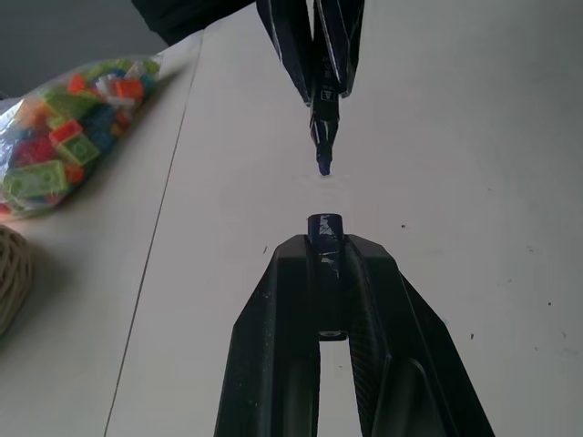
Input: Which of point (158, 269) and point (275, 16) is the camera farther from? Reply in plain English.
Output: Between point (158, 269) and point (275, 16), the greater distance from the camera belongs to point (158, 269).
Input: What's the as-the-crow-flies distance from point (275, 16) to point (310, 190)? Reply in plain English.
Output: Point (275, 16) and point (310, 190) sit about 13.1 cm from each other.
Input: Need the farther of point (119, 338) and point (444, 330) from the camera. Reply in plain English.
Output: When point (119, 338) and point (444, 330) are compared by camera distance, the farther is point (119, 338).
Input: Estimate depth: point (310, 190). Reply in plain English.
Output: The distance from the camera to point (310, 190) is 24.2 cm.
